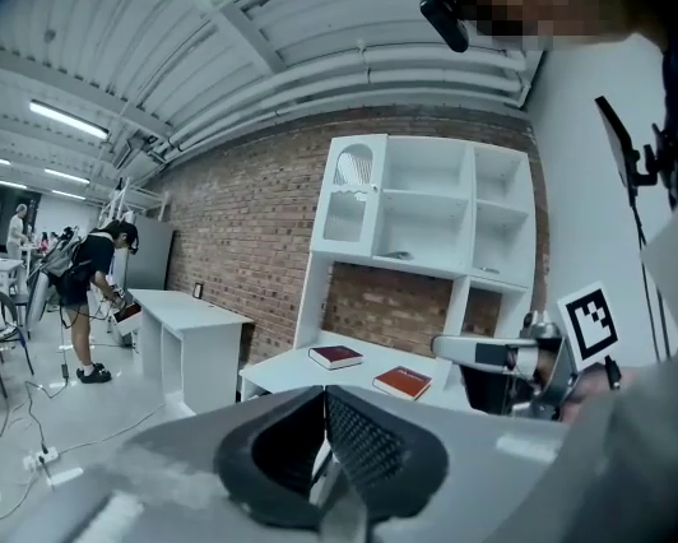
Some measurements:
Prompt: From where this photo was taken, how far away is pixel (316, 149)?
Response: 52.5 in

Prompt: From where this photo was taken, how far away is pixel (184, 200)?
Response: 72.9 in

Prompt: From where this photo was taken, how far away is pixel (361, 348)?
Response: 39.3 in

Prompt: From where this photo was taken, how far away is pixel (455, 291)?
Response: 32.4 in

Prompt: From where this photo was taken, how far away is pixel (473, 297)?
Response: 35.8 in

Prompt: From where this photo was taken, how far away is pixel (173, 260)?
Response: 70.3 in

